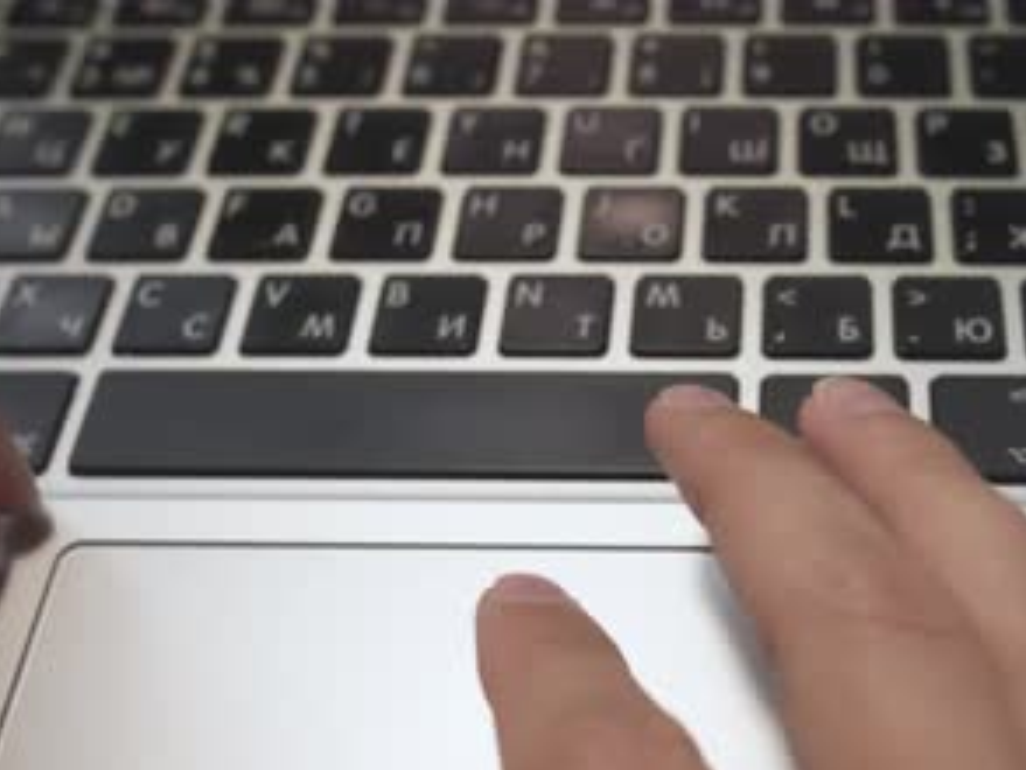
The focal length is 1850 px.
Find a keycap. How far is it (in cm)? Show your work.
Location: (372, 421)
Endpoints: (85, 421), (737, 393)
Apparent size = sqrt((737 - 85)**2 + (421 - 393)**2) = 653 px
Real size ~ 9.2 cm
Depth = focal length * real size / apparent size = 1850 * 9.2 / 653 = 26.1 cm
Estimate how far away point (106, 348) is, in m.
0.27
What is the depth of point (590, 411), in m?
0.26
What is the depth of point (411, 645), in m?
0.25
